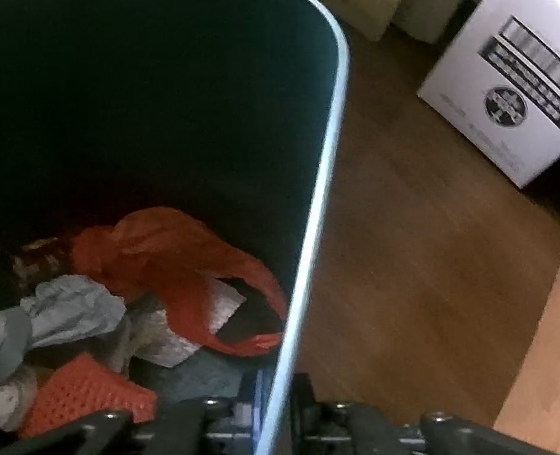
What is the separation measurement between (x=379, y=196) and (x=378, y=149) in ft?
0.233

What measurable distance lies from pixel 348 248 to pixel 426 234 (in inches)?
4.18

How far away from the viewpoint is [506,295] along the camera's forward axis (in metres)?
0.503

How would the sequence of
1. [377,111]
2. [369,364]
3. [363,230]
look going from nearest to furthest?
[369,364]
[363,230]
[377,111]

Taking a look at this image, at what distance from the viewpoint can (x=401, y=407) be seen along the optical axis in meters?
0.404

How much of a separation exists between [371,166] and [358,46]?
225mm

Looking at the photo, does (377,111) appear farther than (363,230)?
Yes

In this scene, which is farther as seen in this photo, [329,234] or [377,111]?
[377,111]

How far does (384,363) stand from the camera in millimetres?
421

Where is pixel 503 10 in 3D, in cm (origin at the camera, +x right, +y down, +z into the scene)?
(27.2, -27.5, 46.7)

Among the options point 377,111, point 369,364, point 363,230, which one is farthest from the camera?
point 377,111

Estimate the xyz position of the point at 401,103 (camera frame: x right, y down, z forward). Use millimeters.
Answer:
(170, -176, 608)

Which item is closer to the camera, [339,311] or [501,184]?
[339,311]

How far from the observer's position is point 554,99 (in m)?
0.491

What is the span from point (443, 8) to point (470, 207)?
1.067 feet

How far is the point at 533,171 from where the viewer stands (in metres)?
0.570

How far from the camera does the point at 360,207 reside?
502mm

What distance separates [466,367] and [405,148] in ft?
0.927

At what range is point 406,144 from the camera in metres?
0.572

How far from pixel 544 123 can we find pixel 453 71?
143 mm

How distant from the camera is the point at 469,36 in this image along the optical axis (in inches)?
20.42

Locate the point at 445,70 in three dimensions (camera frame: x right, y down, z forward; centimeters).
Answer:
(22.6, -22.0, 57.1)

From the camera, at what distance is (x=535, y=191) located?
0.611 meters
